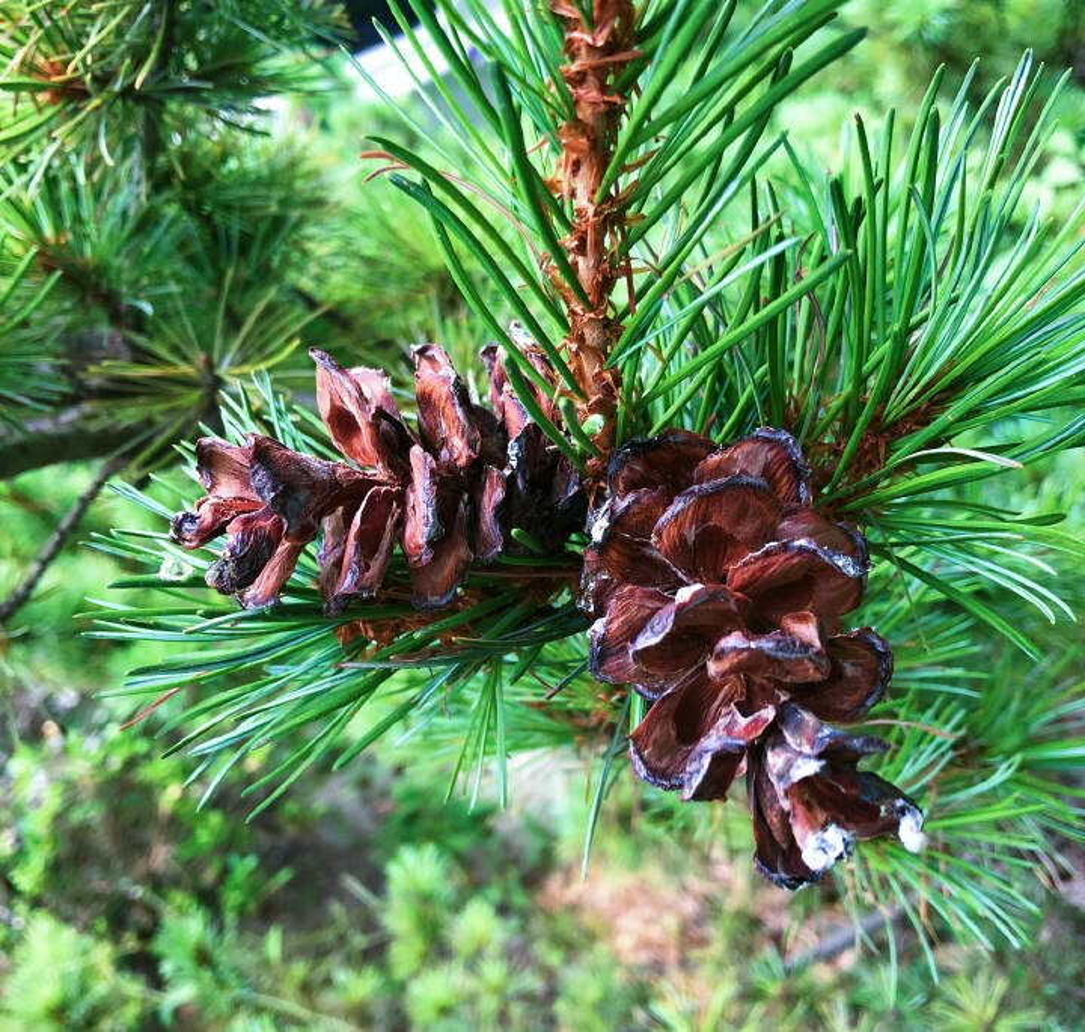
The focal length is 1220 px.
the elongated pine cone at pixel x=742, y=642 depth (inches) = 6
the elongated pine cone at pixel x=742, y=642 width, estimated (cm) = 4
